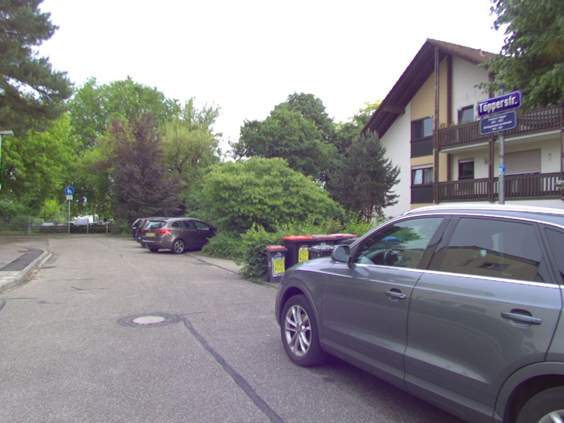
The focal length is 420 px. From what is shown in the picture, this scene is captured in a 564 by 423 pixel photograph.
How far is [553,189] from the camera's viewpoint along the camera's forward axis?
785 inches

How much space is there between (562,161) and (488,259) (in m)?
17.9

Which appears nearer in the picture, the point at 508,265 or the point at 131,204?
the point at 508,265

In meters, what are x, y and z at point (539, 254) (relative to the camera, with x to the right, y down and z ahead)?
(1.94, 0.31, 3.43)

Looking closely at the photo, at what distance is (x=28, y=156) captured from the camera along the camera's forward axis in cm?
2573

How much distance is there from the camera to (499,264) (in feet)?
9.83

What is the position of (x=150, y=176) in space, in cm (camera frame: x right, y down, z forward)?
(-960, -251, 3003)

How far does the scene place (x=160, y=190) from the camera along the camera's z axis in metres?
30.2

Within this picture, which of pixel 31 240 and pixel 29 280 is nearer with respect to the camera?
pixel 29 280

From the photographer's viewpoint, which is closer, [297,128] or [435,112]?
[435,112]

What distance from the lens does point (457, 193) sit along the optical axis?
23733 millimetres

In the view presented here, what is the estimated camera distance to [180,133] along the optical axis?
34.1m

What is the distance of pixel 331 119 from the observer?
1920 inches

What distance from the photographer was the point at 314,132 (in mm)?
38798

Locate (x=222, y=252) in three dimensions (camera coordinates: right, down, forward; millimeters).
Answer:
(-2423, 1605, 17023)

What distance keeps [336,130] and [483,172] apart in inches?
872

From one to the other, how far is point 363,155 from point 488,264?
18905 millimetres

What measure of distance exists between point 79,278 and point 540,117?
1962 centimetres

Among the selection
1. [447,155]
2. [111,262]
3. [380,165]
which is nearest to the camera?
[111,262]

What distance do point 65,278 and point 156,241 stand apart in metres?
6.73

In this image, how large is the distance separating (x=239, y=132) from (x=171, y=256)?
21138mm

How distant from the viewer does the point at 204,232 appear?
19.0 m

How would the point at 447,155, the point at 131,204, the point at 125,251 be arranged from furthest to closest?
the point at 131,204 → the point at 447,155 → the point at 125,251
